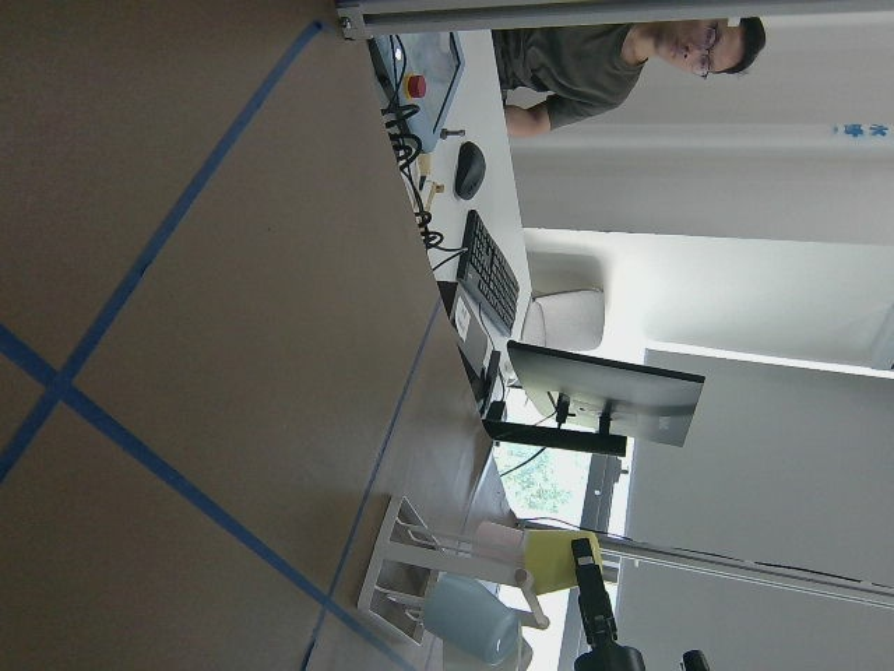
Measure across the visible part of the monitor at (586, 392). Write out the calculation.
Real size ≈ 31.3 cm
Endpoints: (518, 380), (693, 412)
Size in the image = √((693 - 518)² + (412 - 380)²) = 178 px
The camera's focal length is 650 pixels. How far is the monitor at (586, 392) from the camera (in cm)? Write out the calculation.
Depth = focal length × real size / size in the image = 650 × 31.3 / 178 = 114.3 cm
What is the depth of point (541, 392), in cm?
126.5
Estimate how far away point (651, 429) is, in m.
1.311
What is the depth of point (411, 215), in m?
0.737
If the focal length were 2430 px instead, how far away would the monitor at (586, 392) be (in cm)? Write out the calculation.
Depth = focal length × real size / size in the image = 2430 × 31.3 / 178 = 427.3 cm
